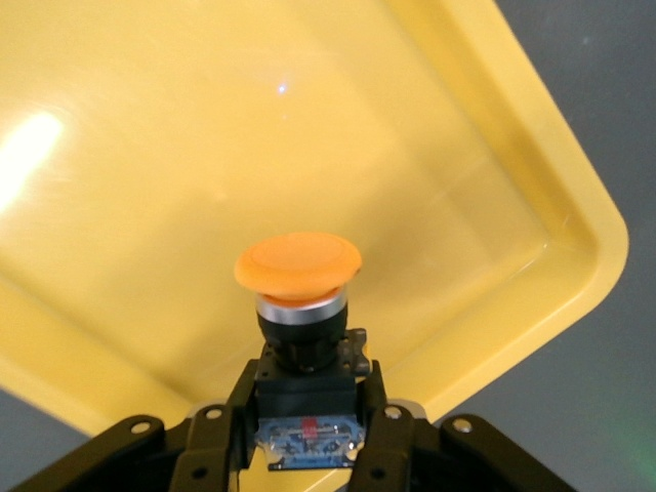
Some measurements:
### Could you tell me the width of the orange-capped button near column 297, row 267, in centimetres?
About 3.9 centimetres

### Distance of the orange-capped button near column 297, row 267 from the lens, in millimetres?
About 122 millimetres

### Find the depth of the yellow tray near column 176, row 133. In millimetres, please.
About 173 millimetres

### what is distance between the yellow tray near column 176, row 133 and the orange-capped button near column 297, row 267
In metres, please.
About 0.095 metres

